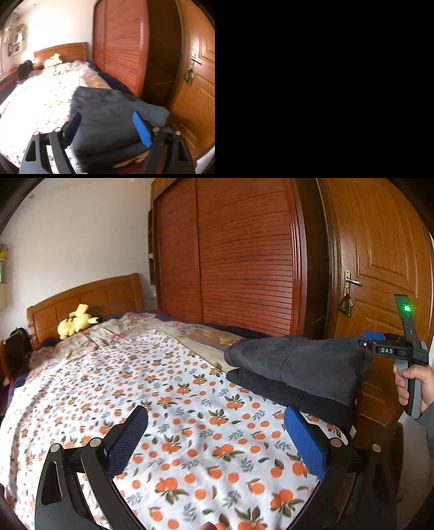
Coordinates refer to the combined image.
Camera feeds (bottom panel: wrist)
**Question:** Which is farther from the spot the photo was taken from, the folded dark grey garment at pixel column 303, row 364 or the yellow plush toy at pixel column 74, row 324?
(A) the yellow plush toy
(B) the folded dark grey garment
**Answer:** A

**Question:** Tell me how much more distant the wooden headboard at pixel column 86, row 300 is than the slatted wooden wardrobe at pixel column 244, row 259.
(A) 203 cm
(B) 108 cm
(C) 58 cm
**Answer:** C

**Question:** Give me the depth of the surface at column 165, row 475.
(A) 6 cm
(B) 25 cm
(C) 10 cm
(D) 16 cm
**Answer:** B

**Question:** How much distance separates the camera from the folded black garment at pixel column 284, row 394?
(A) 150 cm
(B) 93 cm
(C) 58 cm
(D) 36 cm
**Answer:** D

